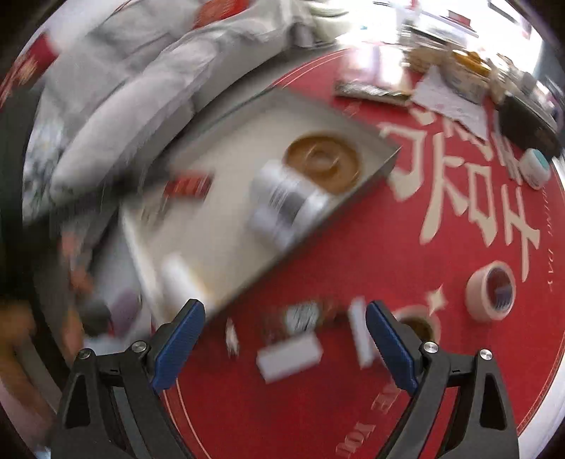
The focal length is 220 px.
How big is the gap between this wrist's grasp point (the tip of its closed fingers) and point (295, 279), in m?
0.062

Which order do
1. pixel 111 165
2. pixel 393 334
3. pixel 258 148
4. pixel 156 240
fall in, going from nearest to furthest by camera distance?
pixel 393 334 → pixel 156 240 → pixel 258 148 → pixel 111 165

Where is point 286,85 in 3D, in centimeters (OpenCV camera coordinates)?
(0.3, -28.1, 31.9)

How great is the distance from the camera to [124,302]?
652 millimetres

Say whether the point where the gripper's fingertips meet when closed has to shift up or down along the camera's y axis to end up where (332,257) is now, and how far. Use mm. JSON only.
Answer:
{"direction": "up", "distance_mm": 22}

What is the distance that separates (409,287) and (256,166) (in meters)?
0.207

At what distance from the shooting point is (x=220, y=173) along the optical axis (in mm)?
250

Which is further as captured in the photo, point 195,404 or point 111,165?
point 111,165

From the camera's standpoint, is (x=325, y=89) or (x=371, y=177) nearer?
(x=371, y=177)

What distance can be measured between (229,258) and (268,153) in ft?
0.444

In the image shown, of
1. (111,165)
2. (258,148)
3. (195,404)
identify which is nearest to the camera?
(195,404)

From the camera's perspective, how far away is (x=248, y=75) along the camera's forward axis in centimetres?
119.1

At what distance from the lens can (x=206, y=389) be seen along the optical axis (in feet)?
0.535

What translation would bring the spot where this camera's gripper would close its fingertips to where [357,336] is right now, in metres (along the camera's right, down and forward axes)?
(0.052, 0.033, 0.013)

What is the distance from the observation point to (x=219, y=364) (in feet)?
0.563

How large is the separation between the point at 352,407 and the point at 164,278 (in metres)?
0.202

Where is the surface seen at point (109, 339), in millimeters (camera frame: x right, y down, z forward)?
(-773, 435, 650)

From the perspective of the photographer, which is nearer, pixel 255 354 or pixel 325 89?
pixel 255 354

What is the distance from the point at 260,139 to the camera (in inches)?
10.32

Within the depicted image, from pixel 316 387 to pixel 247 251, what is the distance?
14.0cm

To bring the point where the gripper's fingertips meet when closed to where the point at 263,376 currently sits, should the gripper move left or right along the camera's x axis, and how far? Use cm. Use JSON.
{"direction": "left", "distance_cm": 1.9}

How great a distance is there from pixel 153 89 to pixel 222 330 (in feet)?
2.939

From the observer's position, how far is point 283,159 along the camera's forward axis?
9.45 inches

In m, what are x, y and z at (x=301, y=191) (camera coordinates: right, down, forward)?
(0.014, -0.040, 0.174)

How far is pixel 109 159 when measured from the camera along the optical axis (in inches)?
21.96

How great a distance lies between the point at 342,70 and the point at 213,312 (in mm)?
407

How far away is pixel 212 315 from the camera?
160 millimetres
